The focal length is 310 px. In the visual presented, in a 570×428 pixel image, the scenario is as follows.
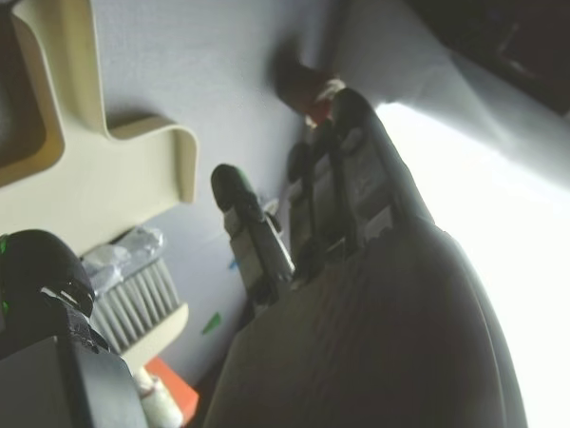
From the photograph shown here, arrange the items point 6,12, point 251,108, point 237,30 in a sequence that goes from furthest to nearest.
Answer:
point 251,108 → point 237,30 → point 6,12

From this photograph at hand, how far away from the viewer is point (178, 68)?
238mm

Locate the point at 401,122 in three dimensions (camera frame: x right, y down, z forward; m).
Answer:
(0.145, -0.114, 0.390)

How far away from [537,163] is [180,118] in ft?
1.179

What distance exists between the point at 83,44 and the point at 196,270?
33.2 centimetres

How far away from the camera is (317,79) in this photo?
1.082 ft

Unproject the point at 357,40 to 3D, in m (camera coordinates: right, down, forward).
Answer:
(0.088, -0.209, 0.385)

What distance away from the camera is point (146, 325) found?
0.341 meters

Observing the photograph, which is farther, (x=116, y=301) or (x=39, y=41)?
(x=116, y=301)

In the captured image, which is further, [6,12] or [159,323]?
[159,323]

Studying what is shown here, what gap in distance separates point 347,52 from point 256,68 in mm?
150

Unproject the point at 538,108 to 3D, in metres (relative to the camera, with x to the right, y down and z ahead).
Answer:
(0.255, -0.106, 0.306)

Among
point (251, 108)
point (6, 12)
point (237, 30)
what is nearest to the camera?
point (6, 12)

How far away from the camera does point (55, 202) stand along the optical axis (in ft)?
0.677

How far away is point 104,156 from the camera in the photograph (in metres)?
0.218

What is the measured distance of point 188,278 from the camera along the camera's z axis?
0.443 metres

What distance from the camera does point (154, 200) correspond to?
0.285 metres

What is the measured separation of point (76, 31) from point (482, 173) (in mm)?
393

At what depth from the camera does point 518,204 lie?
0.363m

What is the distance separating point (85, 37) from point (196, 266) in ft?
1.074

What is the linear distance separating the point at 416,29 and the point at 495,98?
0.365 ft

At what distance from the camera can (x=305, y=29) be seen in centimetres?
33.7

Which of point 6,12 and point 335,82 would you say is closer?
point 6,12
